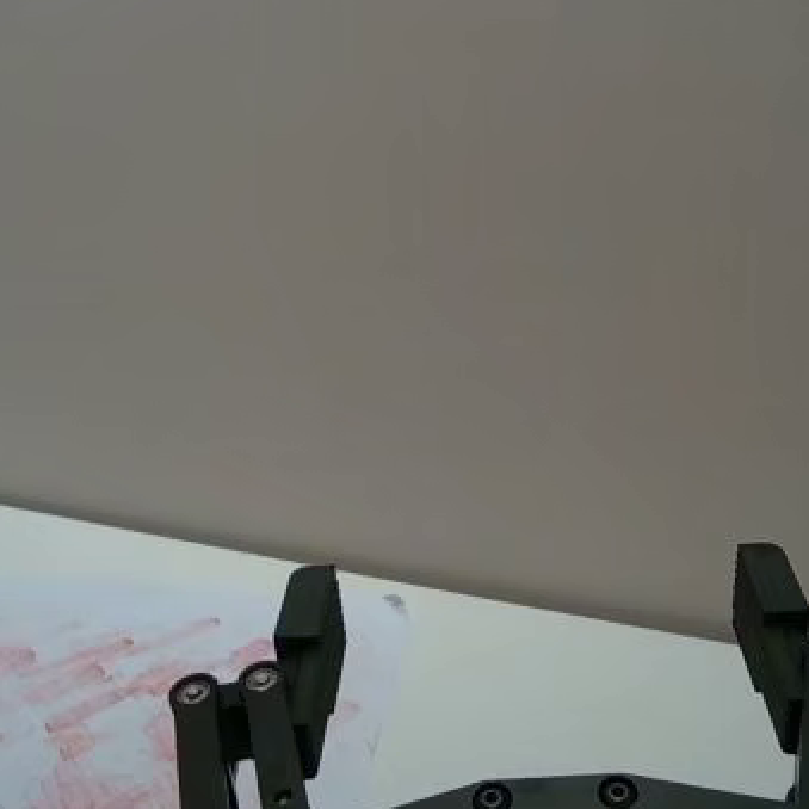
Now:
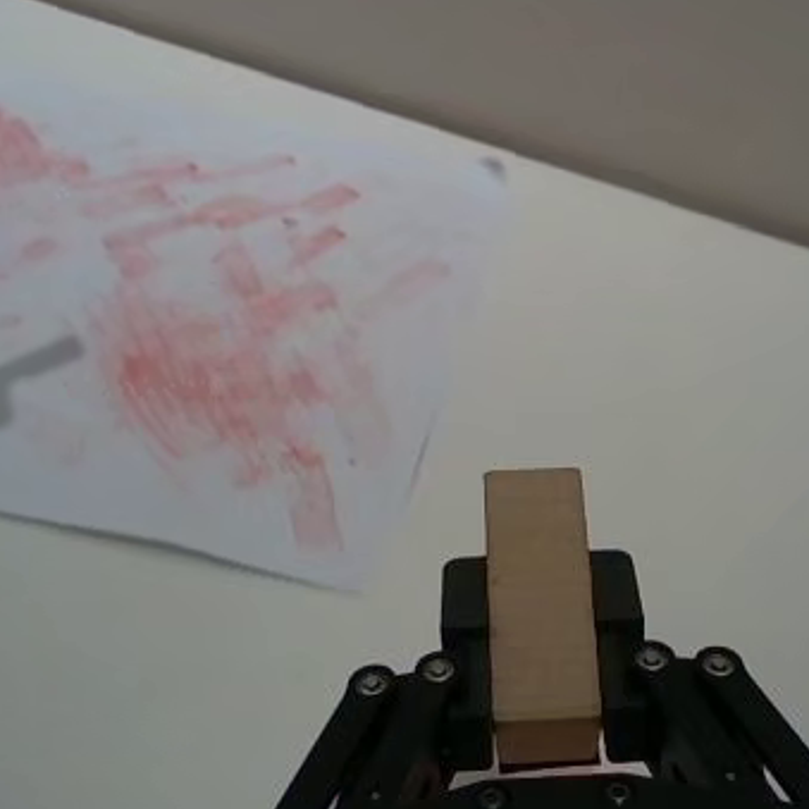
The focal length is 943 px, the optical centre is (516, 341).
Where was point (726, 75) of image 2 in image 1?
[573, 500]
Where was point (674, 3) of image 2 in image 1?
[519, 451]
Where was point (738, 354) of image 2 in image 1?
[620, 748]
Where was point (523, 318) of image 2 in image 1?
[425, 743]
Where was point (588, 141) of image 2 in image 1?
[475, 566]
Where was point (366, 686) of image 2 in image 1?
on the gripper
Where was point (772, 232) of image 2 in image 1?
[644, 623]
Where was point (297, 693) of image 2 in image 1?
out of view
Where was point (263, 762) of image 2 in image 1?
out of view
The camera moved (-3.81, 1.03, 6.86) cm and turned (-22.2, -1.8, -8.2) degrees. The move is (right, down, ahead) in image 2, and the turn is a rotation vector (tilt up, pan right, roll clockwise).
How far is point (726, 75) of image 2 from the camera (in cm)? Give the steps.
Match in image 1: (573, 500)
Lens distortion: small
With the camera's turn undone = (573, 500) rotated by (22.2, 1.8, 8.2) degrees = (607, 140)
Parallax in x = 607 - 726 = -119 px
Pixels from centre = 607 - 516 = 91 px
Depth = (focal length * move right - pixels from centre * move ahead) / parallax = (943 * (-3.81) - 91 * 6.86) / (-119) = (-3592.83 - 624.26) / (-119) = -4217.09 / (-119) = 35.4 cm
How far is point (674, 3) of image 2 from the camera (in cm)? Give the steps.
Match in image 1: (519, 451)
Lens distortion: small
With the camera's turn undone = (519, 451) rotated by (22.2, 1.8, 8.2) degrees = (560, 81)
Parallax in x = 560 - 674 = -114 px
Pixels from centre = 560 - 516 = 44 px
Depth = (focal length * move right - pixels from centre * move ahead) / parallax = (943 * (-3.81) - 44 * 6.86) / (-114) = (-3592.83 - 301.84) / (-114) = -3894.67 / (-114) = 34.2 cm
